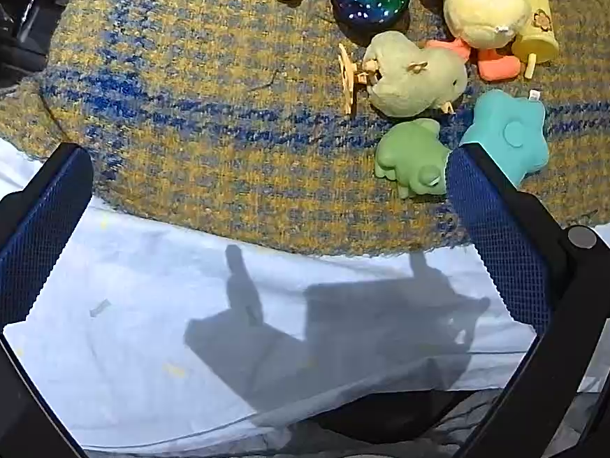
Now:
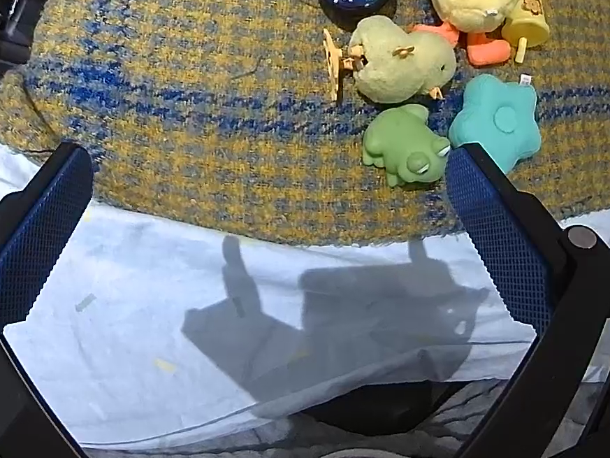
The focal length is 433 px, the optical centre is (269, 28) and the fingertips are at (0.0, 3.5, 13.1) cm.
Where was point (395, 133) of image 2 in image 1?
[408, 146]
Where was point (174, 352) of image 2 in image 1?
[184, 357]
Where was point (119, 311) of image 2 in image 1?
[132, 317]
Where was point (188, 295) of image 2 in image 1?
[201, 302]
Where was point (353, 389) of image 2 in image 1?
[360, 397]
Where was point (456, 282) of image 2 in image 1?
[458, 293]
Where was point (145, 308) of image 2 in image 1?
[158, 314]
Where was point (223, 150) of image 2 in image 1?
[239, 161]
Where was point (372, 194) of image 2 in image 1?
[384, 206]
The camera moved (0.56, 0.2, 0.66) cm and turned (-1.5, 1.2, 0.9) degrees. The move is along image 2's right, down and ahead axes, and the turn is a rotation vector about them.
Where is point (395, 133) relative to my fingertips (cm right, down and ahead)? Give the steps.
Match in image 1: (408, 146)
Lens distortion: small
With the camera's turn undone = (408, 146) rotated by (1.5, -1.2, -0.9) degrees = (399, 131)
Disparity in x = 399 - 395 = 4 px, too small to triangulate
Estimated depth ≈ 27.6 cm
Right of the camera ≈ 8.5 cm
Down from the camera ≈ 7.0 cm
Offset = (right, down, depth) - fingertips = (8.5, 7.0, 27.6) - (0.0, 3.5, 13.1) = (8.5, 3.5, 14.5) cm
If I closed now, would that point be between the fingertips? no
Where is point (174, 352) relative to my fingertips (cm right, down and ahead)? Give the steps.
Match in image 1: (184, 357)
Lens distortion: too large to triangulate
Estimated depth ≈ 21.8 cm
Right of the camera ≈ -6.2 cm
Down from the camera ≈ 21.0 cm
Offset = (right, down, depth) - fingertips = (-6.2, 21.0, 21.8) - (0.0, 3.5, 13.1) = (-6.2, 17.5, 8.7) cm
If I closed now, would that point be between the fingertips? no
